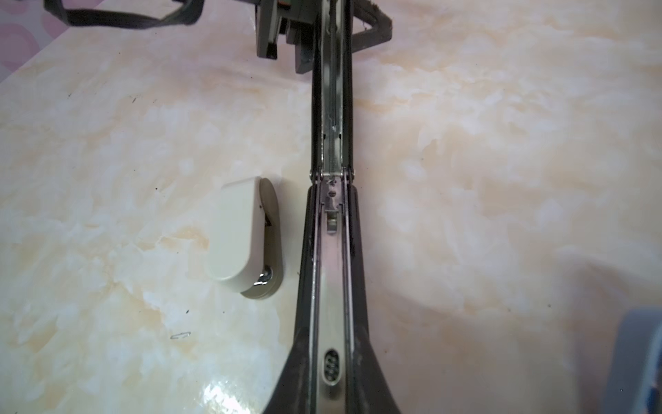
Estimate the camera's range to the point at (103, 36). Round it. -> 30 centimetres.
Give the 3D distance separating the point at (103, 86) and the point at (217, 390). Round it. -> 31 centimetres.
How far is the point at (122, 130) from where the picture was taken? Round it. -> 22 centimetres.
quick q: the point at (418, 167) farther from cam than the point at (103, 86)? Yes or no? -> No.
Distance from camera: which is greater, the point at (217, 390) or the point at (309, 380)? -> The point at (217, 390).
